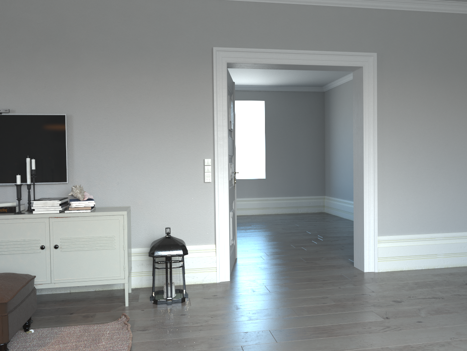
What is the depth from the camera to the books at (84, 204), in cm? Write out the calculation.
Edge pixels: (70, 204), (95, 203)
Physical span across the line of sight ~ 20.4 cm
Apparent span = sqrt((95 - 70)**2 + (204 - 203)**2) = 25 px
Focal length ~ 400 px
Depth = focal length * physical span / apparent span = 400 * 20.4 / 25 = 326.4 cm
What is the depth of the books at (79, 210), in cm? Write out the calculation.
Edge pixels: (65, 210), (94, 209)
Physical span across the line of sight ~ 24.0 cm
Apparent span = sqrt((94 - 65)**2 + (210 - 209)**2) = 29 px
Depth = focal length * physical span / apparent span = 400 * 24.0 / 29 = 331.0 cm
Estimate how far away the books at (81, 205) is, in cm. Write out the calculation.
Edge pixels: (70, 205), (95, 204)
Physical span across the line of sight ~ 20.4 cm
Apparent span = sqrt((95 - 70)**2 + (205 - 204)**2) = 25 px
Depth = focal length * physical span / apparent span = 400 * 20.4 / 25 = 326.4 cm
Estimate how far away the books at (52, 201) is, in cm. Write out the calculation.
Edge pixels: (31, 201), (68, 200)
Physical span across the line of sight ~ 29.5 cm
Apparent span = sqrt((68 - 31)**2 + (201 - 200)**2) = 37 px
Depth = focal length * physical span / apparent span = 400 * 29.5 / 37 = 318.9 cm
